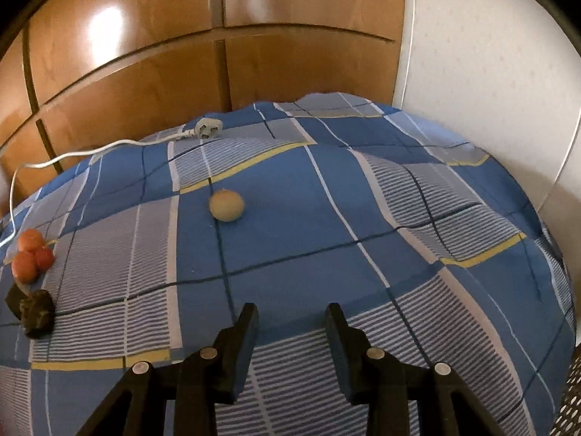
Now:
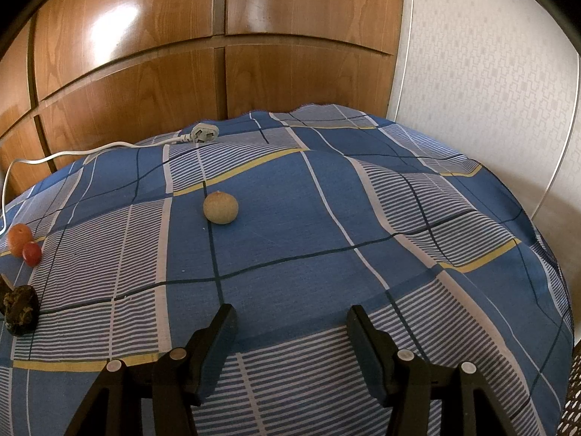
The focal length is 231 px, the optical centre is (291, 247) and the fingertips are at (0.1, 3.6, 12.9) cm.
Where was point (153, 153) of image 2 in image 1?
[158, 150]
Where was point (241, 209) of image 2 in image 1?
[246, 206]
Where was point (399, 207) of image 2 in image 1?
[403, 200]
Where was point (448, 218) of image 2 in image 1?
[453, 212]
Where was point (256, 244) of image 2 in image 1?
[262, 241]
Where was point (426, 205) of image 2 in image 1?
[430, 198]
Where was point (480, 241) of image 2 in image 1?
[484, 235]
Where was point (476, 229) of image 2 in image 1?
[480, 223]
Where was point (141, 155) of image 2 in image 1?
[146, 153]
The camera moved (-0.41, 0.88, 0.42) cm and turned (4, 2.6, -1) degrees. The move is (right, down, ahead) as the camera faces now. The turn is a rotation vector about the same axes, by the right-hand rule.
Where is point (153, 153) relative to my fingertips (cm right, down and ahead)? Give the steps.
In image 1: (158, 150)
Lens distortion: too large to triangulate
Depth by eye ~ 21.7 cm
Right of the camera ~ -15.9 cm
Down from the camera ~ -10.9 cm
From the fingertips = (right, down, depth) - fingertips = (-15.9, -10.9, 21.7) - (0.1, 3.6, 12.9) = (-16.0, -14.5, 8.8) cm
Would the fingertips close on that exact spot? no
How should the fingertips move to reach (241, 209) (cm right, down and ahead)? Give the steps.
In image 1: (246, 206)
Lens distortion: small
Without the rotation = (246, 206) rotated by (-4, -2.6, 1) degrees = (236, 221)
Shift in y = 221 - 209 = 12 px
Pixels from centre = 221 - 247 = -26 px
Depth = (focal length * move down - pixels from centre * move ahead) / shift = (231 * 0.88 - (-26) * 0.42) / 12 = (203.28 - (-10.92)) / 12 = 214.2 / 12 = 17.8 cm
Right of the camera = (x - centre x) * depth / focal length = (241 - 291) * 17.8 / 231 = -3.9 cm
Down from the camera = (y - centre y) * depth / focal length = (209 - 247) * 17.8 / 231 = -2.9 cm
From the fingertips = (right, down, depth) - fingertips = (-3.9, -2.9, 17.8) - (0.1, 3.6, 12.9) = (-4.0, -6.5, 4.9) cm
Would the fingertips close on that exact spot? no
